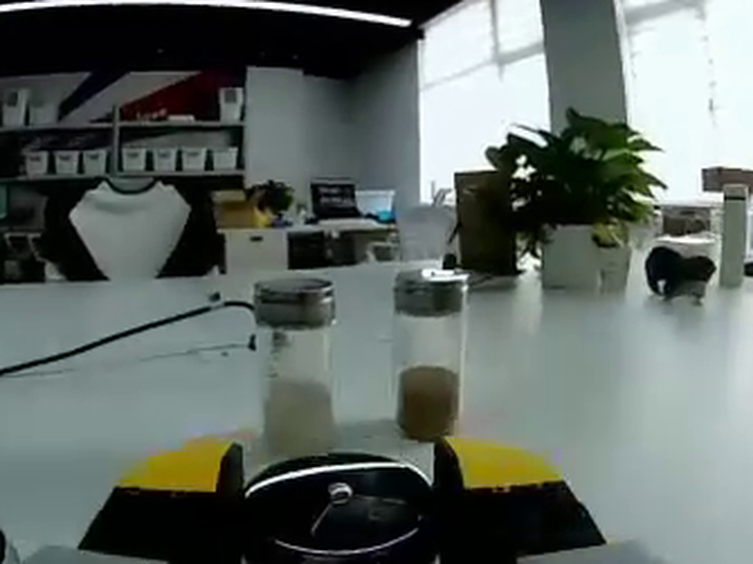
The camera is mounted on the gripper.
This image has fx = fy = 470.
Would the claim 'the seasoning bottle at pixel [430, 297] sits to the left of the potted plant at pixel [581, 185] from the camera's view' be accurate?
=> yes
Would a block dropped immediately to the image-left of the potted plant crowd the space between the potted plant and the round cap at pixel [291, 302]?
=> yes
If the camera were centred on the round cap at pixel [291, 302] and should pan to centre the seasoning bottle at pixel [430, 297], which pan direction would be an error, left or right?
=> left
Towing the potted plant and the round cap at pixel [291, 302] away from the lens together, is the potted plant the trailing one?
=> no
If y counts upward from the bottom of the image, does max(y of the seasoning bottle at pixel [430, 297], y of the potted plant) equal the y of the seasoning bottle at pixel [430, 297]?
=> no
